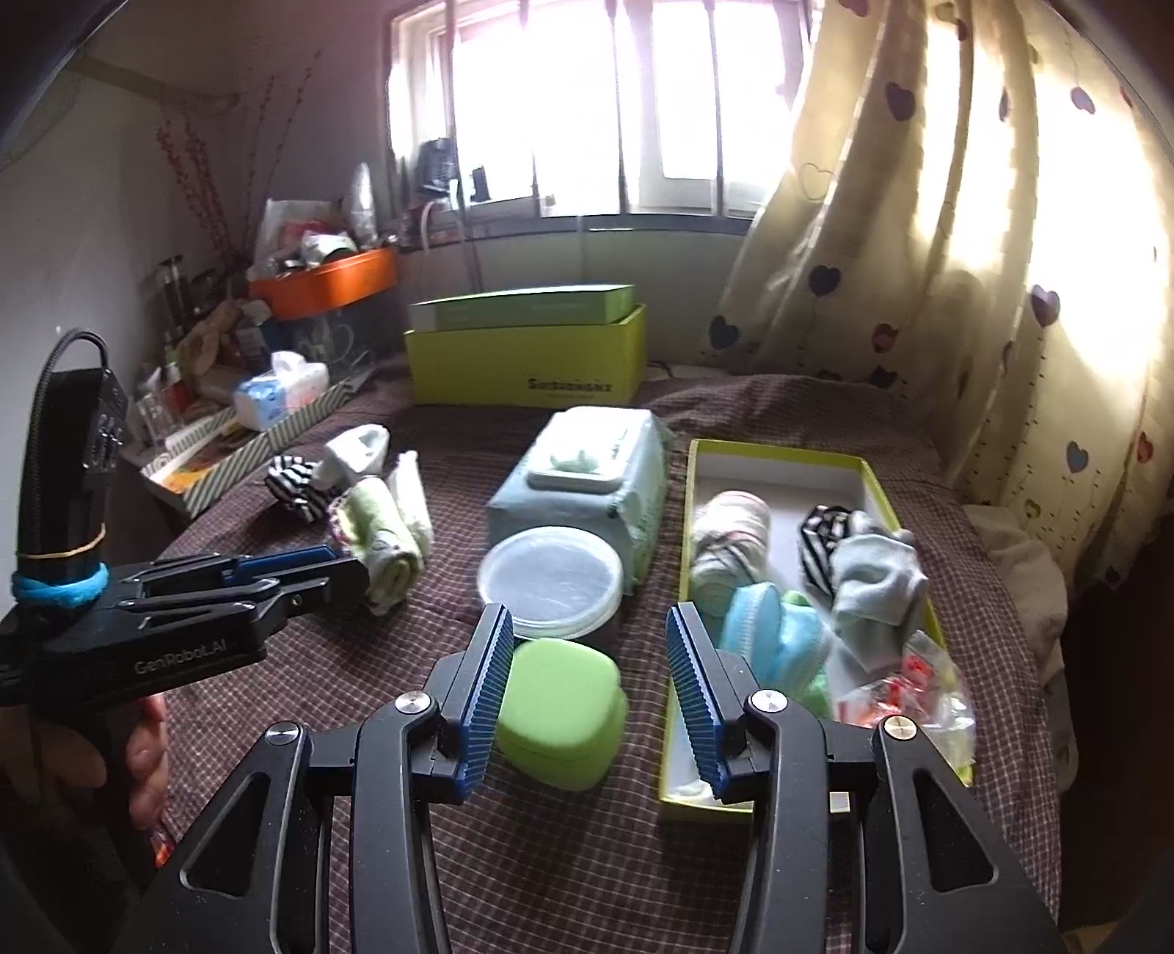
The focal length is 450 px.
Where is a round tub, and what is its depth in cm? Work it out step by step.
Pixel: (549, 580)
Endpoints: (478, 570), (622, 596)
Apparent size = √((622 - 478)² + (596 - 570)²) = 146 px
Physical size ≈ 7.4 cm
Distance = focal length · physical size / apparent size = 450 · 7.4 / 146 = 22.8 cm
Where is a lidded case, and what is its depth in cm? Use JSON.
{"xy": [560, 709], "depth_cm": 16.2}
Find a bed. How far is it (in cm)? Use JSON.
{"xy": [557, 845], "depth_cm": 15.9}
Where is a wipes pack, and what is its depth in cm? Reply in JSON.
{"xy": [579, 485], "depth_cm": 27.7}
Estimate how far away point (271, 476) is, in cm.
34.1
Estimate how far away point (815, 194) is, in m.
0.43
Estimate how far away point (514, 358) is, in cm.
48.2
